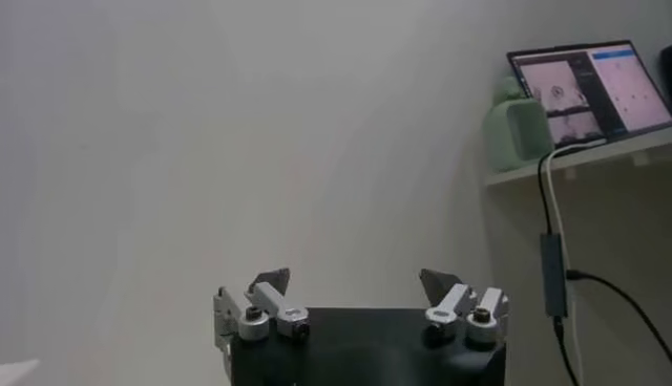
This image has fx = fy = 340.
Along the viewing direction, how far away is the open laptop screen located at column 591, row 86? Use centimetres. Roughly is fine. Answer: about 78 centimetres
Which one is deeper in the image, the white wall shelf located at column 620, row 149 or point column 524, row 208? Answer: point column 524, row 208
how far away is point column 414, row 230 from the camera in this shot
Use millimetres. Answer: about 661 millimetres
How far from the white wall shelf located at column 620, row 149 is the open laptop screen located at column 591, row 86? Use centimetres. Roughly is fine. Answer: about 44 centimetres
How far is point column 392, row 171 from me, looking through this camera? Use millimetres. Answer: about 669 millimetres
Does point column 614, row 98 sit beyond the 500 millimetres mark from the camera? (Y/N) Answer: Y
